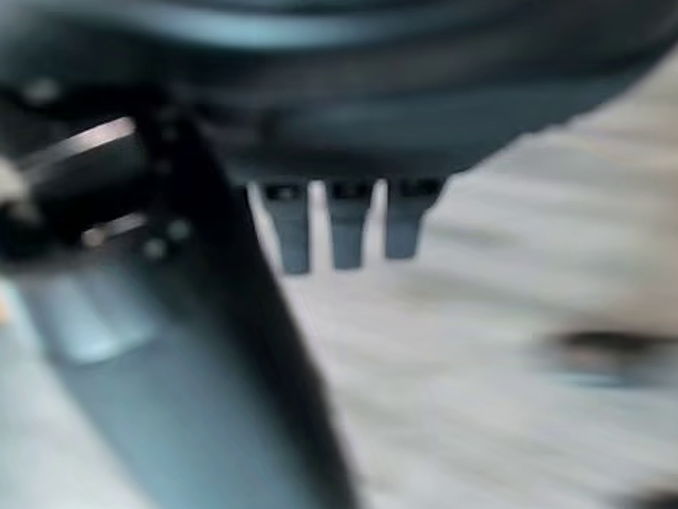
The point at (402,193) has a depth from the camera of 13.8 centimeters.
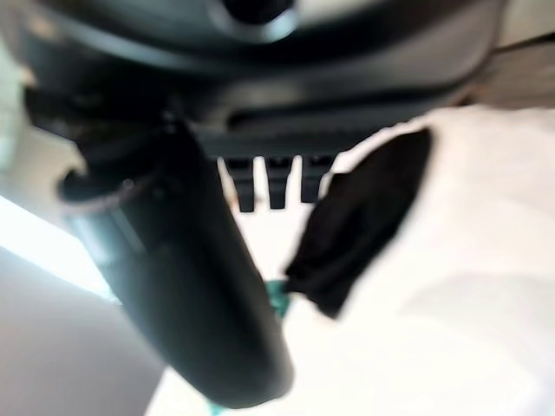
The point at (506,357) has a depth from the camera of 21.8 centimeters.
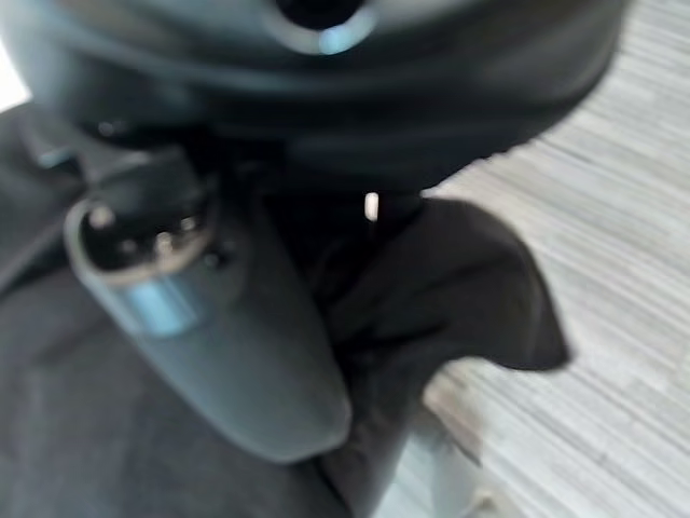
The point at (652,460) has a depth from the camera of 54.8 centimeters.
